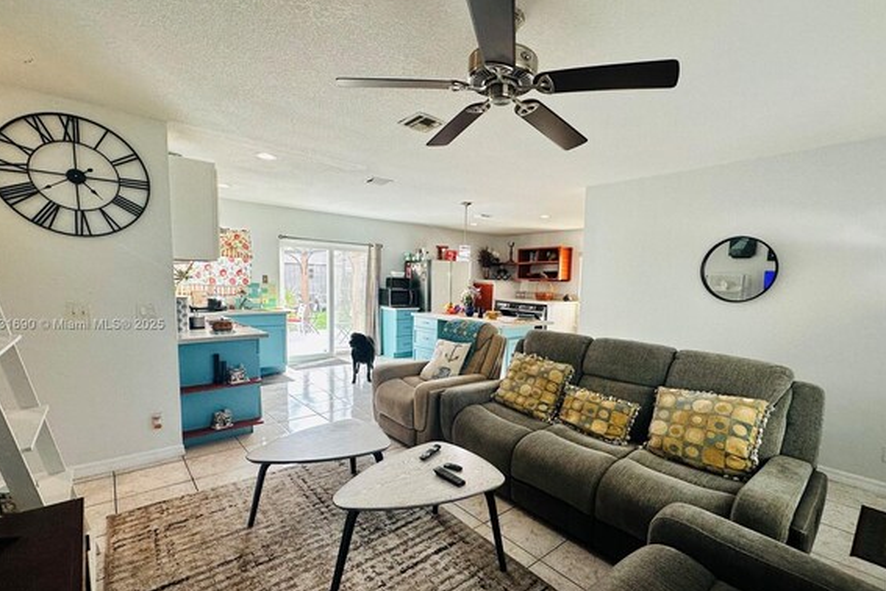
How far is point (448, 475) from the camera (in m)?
1.872
